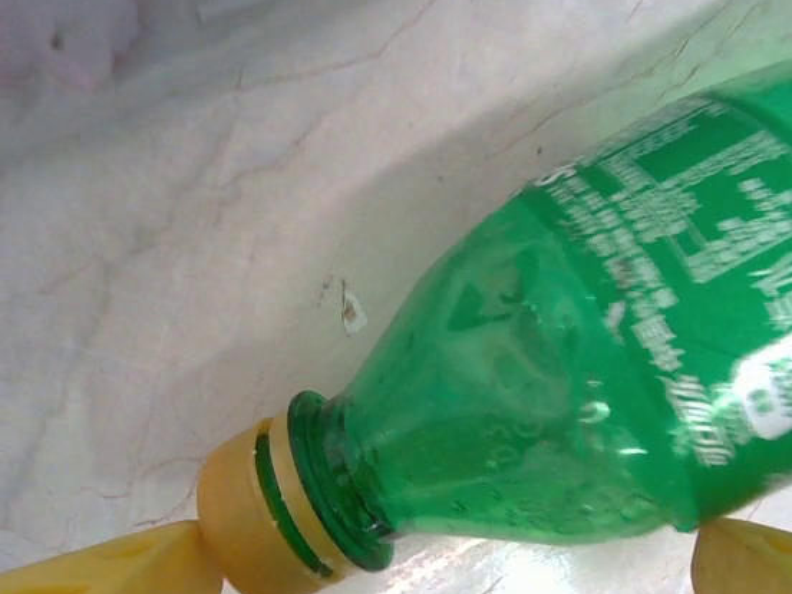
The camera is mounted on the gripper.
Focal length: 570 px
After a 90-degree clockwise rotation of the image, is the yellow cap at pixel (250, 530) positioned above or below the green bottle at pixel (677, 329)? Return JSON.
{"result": "above"}
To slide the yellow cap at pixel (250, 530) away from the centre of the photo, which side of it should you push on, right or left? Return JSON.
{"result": "right"}
